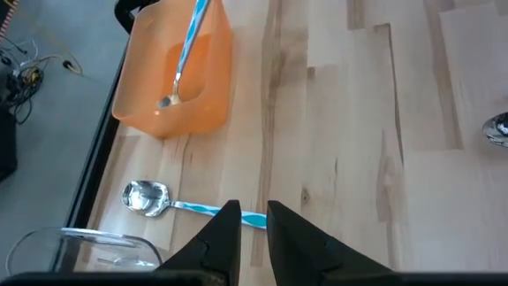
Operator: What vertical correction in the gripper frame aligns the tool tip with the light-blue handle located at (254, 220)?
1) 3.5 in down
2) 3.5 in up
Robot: 1
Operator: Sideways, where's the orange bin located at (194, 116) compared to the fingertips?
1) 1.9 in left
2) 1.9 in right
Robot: 1
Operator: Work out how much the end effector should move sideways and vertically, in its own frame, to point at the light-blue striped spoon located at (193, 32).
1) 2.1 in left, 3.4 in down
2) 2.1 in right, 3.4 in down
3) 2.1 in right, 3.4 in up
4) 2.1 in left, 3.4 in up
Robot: 4
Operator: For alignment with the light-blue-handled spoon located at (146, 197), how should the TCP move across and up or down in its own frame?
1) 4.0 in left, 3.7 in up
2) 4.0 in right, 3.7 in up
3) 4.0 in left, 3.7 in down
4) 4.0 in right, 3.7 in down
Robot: 3
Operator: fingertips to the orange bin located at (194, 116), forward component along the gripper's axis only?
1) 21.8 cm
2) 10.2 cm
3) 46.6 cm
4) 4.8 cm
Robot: 1
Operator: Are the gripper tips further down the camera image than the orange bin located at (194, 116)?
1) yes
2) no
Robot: 1
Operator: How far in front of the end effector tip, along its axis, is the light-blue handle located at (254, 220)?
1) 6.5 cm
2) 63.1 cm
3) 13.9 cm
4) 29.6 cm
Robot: 3
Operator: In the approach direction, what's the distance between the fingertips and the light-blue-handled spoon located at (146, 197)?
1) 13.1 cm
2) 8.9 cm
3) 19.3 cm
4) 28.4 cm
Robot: 3
